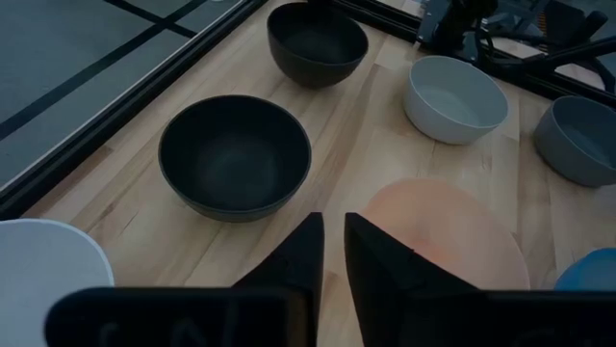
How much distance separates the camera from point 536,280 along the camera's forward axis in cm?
38.0

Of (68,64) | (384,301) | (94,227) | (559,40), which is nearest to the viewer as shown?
(384,301)

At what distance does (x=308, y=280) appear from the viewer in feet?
0.204

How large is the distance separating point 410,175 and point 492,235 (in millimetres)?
130

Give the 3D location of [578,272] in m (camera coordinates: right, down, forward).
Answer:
(0.293, 0.104, 0.336)

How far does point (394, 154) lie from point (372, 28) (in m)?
0.337

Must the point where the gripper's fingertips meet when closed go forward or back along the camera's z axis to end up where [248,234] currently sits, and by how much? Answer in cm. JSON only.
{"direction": "forward", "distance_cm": 23.3}

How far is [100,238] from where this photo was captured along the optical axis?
12.22 inches

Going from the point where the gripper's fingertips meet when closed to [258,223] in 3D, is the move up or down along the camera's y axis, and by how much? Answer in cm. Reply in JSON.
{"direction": "down", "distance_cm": 3.3}

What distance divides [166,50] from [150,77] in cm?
173.9

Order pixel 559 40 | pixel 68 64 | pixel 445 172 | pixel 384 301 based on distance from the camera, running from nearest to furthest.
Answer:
pixel 384 301 → pixel 445 172 → pixel 559 40 → pixel 68 64

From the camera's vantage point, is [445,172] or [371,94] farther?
[371,94]

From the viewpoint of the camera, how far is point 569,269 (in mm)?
339

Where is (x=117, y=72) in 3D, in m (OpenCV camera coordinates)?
(-1.081, -0.583, 1.735)

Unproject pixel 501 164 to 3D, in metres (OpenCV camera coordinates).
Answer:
(0.302, -0.019, 0.487)

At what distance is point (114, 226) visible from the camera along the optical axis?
0.319 meters

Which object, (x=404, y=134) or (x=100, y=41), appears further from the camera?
(x=100, y=41)

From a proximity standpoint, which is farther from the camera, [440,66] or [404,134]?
[440,66]

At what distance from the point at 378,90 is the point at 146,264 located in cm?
42.7

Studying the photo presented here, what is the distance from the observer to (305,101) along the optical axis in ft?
1.569

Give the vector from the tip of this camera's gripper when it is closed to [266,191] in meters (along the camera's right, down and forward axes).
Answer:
(-0.061, -0.002, 0.247)

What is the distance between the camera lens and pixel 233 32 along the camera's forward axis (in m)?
0.549

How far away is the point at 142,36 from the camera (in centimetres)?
194.6

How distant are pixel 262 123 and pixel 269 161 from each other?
0.149ft

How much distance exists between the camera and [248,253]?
13.00 inches

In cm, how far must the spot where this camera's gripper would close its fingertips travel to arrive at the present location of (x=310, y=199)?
27.4

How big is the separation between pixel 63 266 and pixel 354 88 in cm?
44.5
